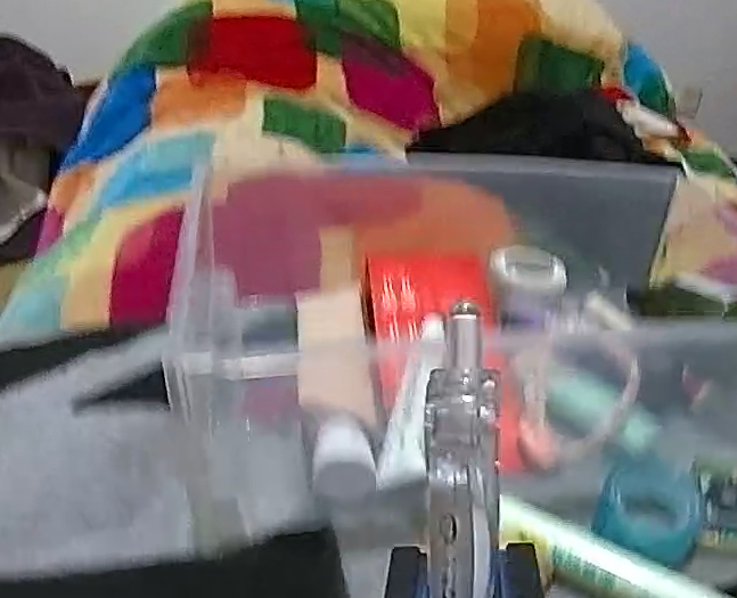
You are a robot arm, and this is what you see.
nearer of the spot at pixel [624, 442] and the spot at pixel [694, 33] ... the spot at pixel [624, 442]
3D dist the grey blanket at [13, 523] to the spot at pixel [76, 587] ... 1.5 inches
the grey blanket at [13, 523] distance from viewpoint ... 8.4 inches
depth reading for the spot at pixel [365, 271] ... 13.8 inches
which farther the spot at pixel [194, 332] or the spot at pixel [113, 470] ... the spot at pixel [113, 470]
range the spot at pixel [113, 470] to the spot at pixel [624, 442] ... 7.2 inches
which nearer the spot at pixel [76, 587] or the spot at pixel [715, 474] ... the spot at pixel [76, 587]
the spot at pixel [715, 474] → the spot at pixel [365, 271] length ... 7.6 inches
